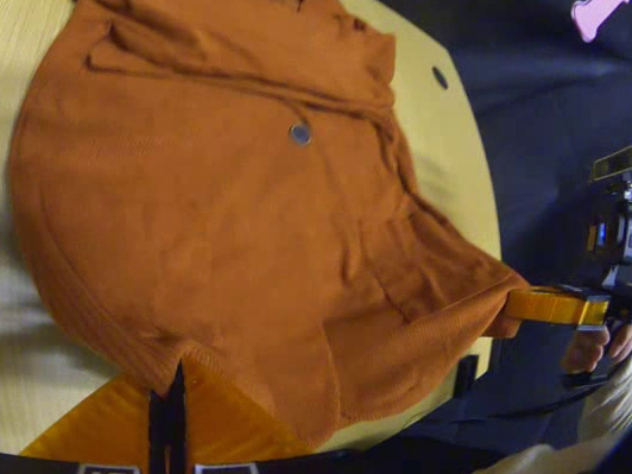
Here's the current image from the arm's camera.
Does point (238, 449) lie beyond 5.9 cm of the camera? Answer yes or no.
Yes.
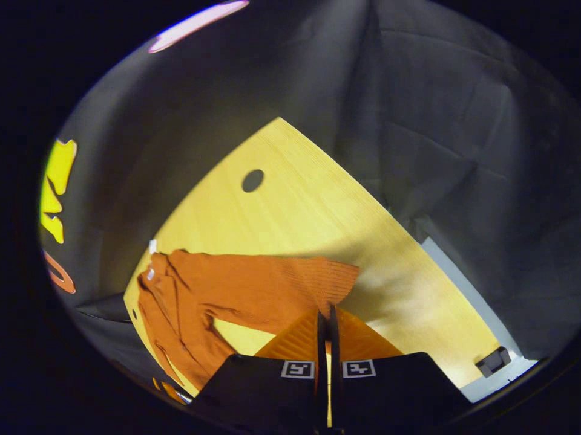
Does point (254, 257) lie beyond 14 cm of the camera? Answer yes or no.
Yes.
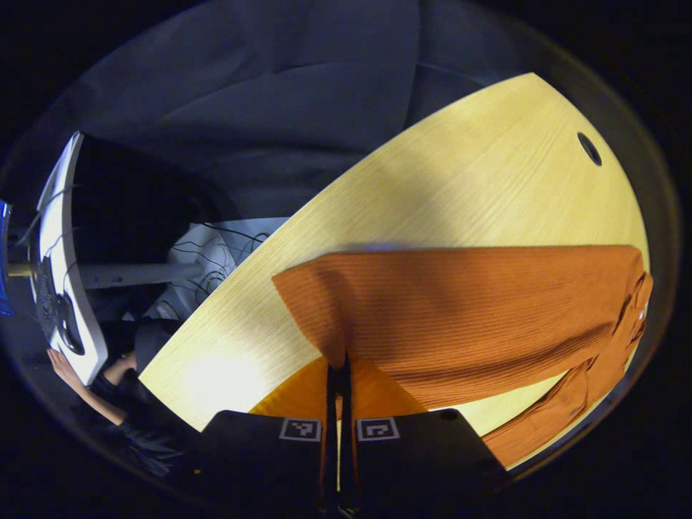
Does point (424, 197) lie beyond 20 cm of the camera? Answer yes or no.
No.
